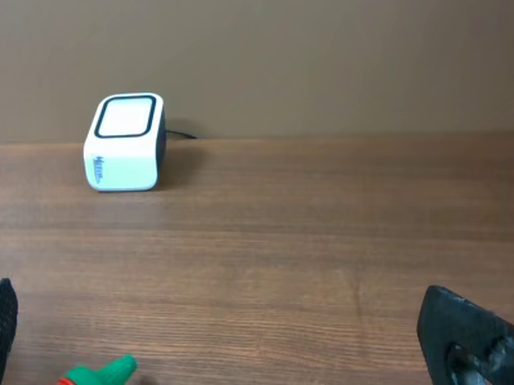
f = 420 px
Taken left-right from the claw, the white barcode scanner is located 11.3 centimetres to the left.
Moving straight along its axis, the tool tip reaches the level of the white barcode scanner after 38.6 centimetres.
